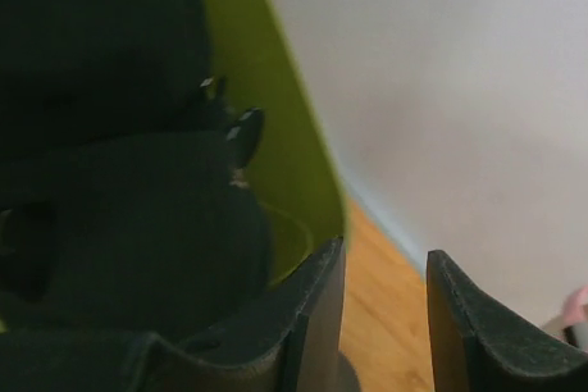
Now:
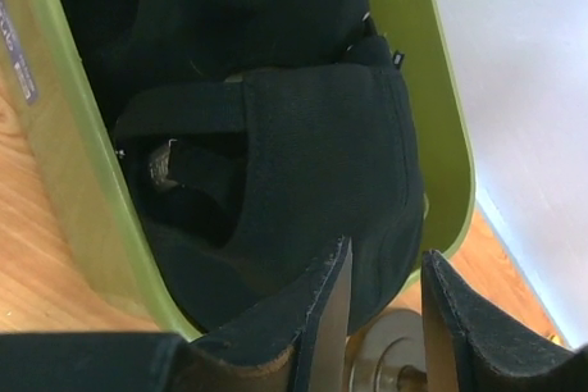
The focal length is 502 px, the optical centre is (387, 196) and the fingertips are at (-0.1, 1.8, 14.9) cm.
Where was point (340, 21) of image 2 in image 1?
[167, 93]
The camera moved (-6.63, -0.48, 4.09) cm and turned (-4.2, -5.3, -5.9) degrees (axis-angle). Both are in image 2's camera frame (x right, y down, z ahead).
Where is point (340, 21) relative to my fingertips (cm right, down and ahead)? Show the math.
Same point in image 1: (167, 93)
Lens distortion: small
With the camera's turn undone = (167, 93) rotated by (4.2, 5.3, 5.9) degrees = (230, 39)
Shift in x = 230 - 340 = -110 px
Pixels from centre = 230 - 387 = -157 px
Depth = (focal length * move right - pixels from centre * move ahead) / shift = (502 * (-6.63) - (-157) * 4.09) / (-110) = (-3328.26 - (-642.13)) / (-110) = -2686.13 / (-110) = 24.4 cm
Right of the camera = (x - centre x) * depth / focal length = (340 - 387) * 24.4 / 502 = -2.3 cm
Down from the camera = (y - centre y) * depth / focal length = (21 - 196) * 24.4 / 502 = -8.5 cm
Offset = (right, down, depth) - fingertips = (-2.3, -8.5, 24.4) - (-0.1, 1.8, 14.9) = (-2.2, -10.3, 9.5) cm
Is that point where the fingertips would close? no
